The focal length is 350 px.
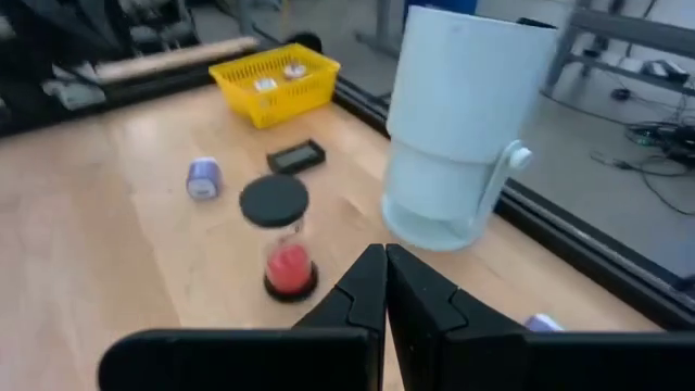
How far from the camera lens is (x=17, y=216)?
356 mm

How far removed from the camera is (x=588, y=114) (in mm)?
2137

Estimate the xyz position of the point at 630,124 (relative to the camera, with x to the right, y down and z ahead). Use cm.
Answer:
(166.6, -42.7, 206.6)

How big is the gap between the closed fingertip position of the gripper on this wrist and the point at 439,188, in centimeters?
17.7

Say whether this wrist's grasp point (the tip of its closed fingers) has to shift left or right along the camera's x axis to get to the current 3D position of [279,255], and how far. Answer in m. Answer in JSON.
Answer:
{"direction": "left", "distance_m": 0.063}

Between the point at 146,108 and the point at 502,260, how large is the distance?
0.524 meters

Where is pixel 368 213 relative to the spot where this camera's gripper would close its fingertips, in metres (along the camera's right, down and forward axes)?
(0.010, -0.001, 0.258)

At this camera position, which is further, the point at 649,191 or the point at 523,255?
the point at 649,191

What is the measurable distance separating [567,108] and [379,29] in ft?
4.972

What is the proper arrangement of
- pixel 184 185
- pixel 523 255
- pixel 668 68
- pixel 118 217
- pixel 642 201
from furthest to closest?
pixel 668 68 > pixel 642 201 > pixel 184 185 > pixel 118 217 > pixel 523 255

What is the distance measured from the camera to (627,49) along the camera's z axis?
2.260 m

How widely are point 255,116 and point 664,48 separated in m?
2.333

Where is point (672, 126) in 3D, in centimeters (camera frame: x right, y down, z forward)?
(185.6, -40.1, 200.3)

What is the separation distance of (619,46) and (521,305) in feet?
9.206

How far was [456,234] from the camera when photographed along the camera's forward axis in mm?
329

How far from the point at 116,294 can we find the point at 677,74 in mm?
2829

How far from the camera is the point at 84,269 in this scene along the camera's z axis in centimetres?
31.0

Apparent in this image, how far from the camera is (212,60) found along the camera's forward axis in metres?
0.630

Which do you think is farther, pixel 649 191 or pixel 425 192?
pixel 649 191

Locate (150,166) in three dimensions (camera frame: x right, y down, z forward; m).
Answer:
(-0.237, -0.036, 0.420)

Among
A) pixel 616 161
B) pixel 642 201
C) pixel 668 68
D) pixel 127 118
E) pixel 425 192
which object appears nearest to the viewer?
pixel 425 192

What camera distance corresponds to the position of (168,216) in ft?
1.177

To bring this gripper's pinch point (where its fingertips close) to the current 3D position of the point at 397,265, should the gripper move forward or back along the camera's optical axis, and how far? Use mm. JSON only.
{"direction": "back", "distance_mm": 21}

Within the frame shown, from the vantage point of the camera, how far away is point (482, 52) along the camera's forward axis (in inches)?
8.59

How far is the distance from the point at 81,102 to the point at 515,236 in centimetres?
58.5

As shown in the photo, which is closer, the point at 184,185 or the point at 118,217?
the point at 118,217

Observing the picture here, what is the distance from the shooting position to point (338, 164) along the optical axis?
42.9cm
